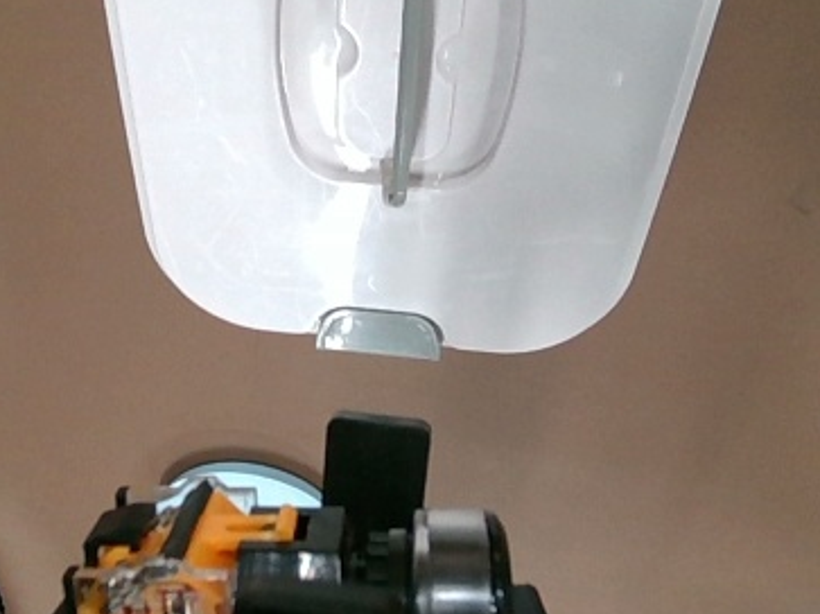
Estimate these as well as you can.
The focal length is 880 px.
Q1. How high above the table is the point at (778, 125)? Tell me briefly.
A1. It's 0 centimetres up.

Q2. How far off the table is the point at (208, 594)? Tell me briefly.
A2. Its height is 41 centimetres.

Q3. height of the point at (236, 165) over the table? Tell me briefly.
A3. It's 15 centimetres up.

